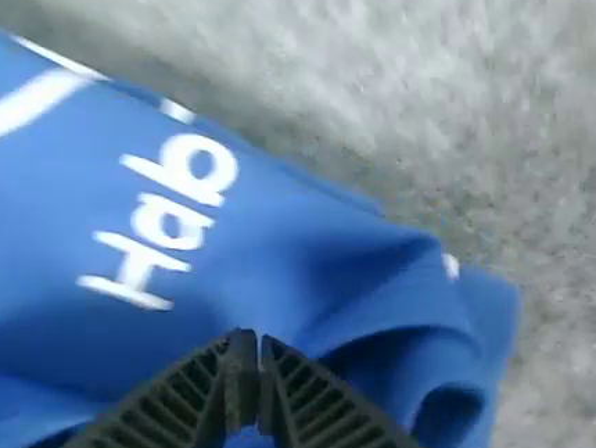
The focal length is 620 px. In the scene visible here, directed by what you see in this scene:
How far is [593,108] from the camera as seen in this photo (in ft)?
0.529

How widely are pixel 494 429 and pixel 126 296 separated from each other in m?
0.110

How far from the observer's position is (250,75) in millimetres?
157

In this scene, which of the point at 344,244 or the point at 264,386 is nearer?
the point at 264,386

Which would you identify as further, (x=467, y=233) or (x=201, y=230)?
(x=467, y=233)

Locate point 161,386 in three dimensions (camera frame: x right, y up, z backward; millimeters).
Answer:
(-24, -29, -109)

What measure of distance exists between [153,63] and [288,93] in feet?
0.112

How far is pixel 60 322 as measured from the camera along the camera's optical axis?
0.138 m

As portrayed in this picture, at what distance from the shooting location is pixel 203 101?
0.157 meters

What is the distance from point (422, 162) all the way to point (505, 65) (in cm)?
3.1

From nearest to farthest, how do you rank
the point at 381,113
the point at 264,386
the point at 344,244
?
the point at 264,386
the point at 344,244
the point at 381,113

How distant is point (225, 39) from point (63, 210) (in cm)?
5.8

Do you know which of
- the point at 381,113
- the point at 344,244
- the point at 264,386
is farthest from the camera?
the point at 381,113

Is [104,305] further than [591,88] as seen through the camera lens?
No

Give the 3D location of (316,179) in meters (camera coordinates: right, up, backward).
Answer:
(0.004, 0.010, -0.145)

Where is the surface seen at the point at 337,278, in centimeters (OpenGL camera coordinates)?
(0.9, -1.2, -14.0)

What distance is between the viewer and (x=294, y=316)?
142mm

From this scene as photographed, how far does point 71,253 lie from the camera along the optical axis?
0.134 metres

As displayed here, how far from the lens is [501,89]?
159mm

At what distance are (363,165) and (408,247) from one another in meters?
0.032

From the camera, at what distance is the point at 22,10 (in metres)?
0.153

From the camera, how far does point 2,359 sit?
139 millimetres
